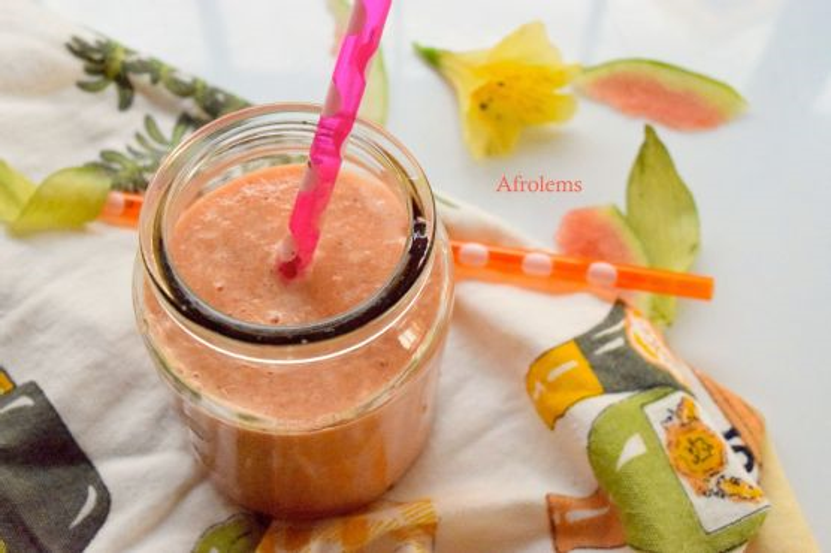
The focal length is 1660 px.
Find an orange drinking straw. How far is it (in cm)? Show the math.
Pixel: (511, 263)
Edges: (103, 209), (709, 290)
Size in pixels = √((709 − 103)² + (290 − 209)²) = 611 px
Actual size ≈ 18.7 cm
Depth = focal length × actual size / size in pixels = 1660 × 18.7 / 611 = 50.8 cm
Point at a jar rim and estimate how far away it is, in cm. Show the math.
Pixel: (295, 331)
Edges: (139, 250), (435, 229)
Size in pixels = √((435 − 139)² + (250 − 229)²) = 297 px
Actual size ≈ 7.3 cm
Depth = focal length × actual size / size in pixels = 1660 × 7.3 / 297 = 40.8 cm
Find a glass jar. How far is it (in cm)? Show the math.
Pixel: (301, 350)
Edges: (250, 108), (334, 511)
Size in pixels = √((334 − 250)² + (511 − 108)²) = 412 px
Actual size ≈ 10.8 cm
Depth = focal length × actual size / size in pixels = 1660 × 10.8 / 412 = 43.5 cm
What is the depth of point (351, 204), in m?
0.451
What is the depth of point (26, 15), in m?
0.542
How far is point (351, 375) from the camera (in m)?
0.426
